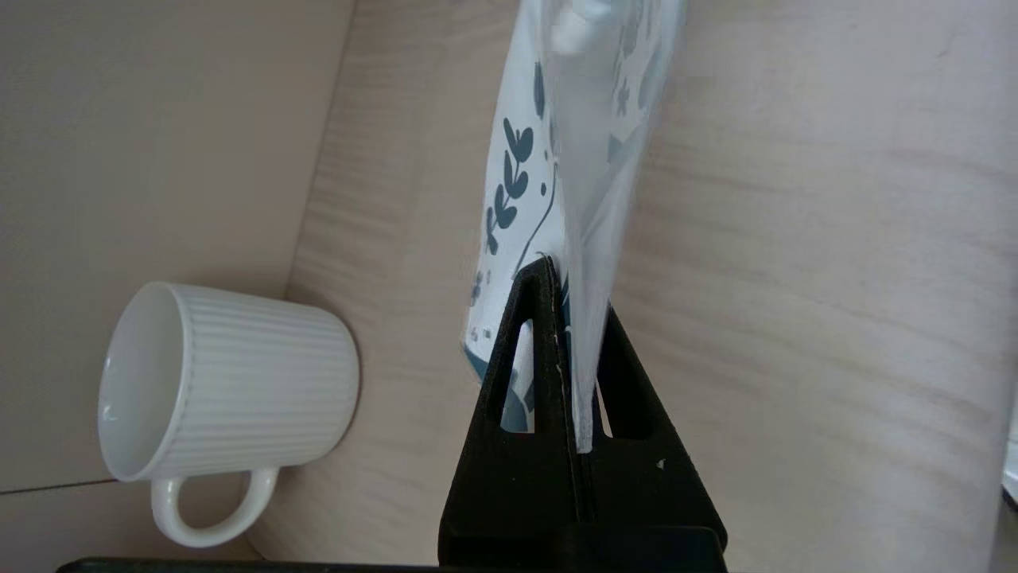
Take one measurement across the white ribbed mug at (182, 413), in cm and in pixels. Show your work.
True size ≈ 12.3 cm
Edge pixels: (99, 399), (337, 441)
Size in the image = sqrt((337 - 99)^2 + (441 - 399)^2) = 242 px
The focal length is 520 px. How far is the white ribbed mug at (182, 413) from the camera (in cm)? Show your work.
Distance = focal length * true size / size in the image = 520 * 12.3 / 242 = 26.4 cm
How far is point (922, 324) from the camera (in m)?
0.160
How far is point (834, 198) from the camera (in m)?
0.177
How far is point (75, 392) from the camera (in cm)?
27.7
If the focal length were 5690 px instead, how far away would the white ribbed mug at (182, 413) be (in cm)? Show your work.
Distance = focal length * true size / size in the image = 5690 * 12.3 / 242 = 289.2 cm
